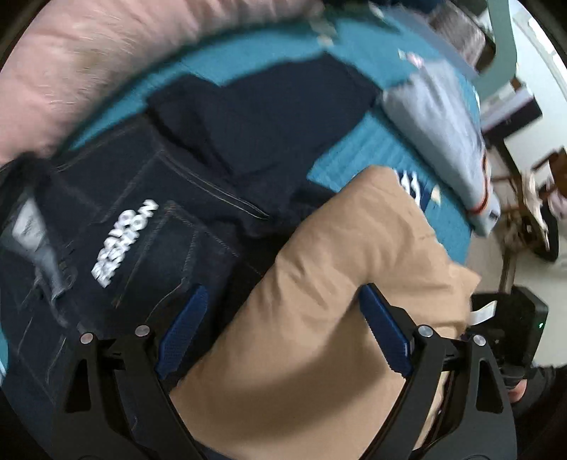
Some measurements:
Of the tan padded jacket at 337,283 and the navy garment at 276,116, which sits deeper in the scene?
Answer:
The navy garment
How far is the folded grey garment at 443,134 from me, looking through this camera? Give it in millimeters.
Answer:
Roughly 227 millimetres
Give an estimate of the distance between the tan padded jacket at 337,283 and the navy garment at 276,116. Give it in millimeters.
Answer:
Roughly 188 millimetres
